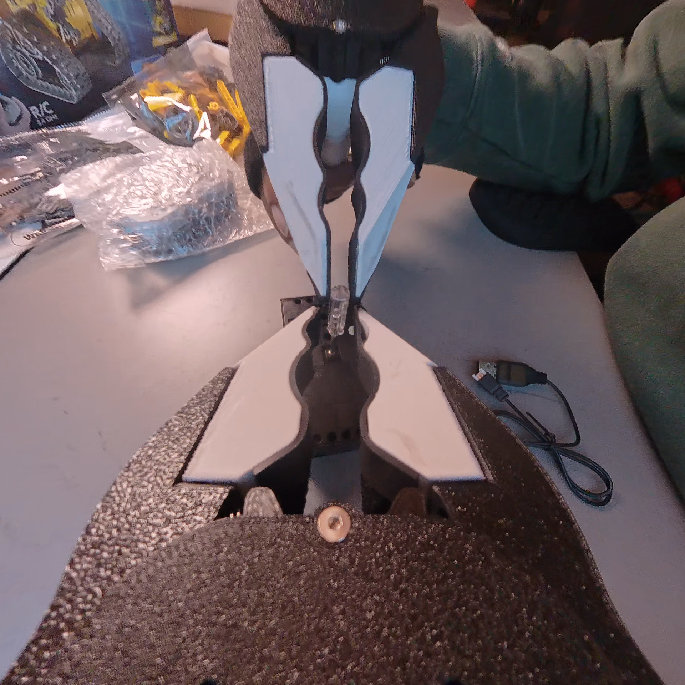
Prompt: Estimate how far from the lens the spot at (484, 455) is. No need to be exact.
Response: 7 centimeters

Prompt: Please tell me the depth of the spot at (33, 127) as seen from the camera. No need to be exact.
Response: 33 centimeters

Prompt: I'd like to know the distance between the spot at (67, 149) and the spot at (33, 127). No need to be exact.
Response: 11 centimeters

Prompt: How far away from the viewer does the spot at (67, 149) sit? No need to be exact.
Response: 28 centimeters

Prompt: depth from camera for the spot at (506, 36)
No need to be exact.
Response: 250 centimeters

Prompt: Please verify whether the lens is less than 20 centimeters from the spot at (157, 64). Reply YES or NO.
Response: NO

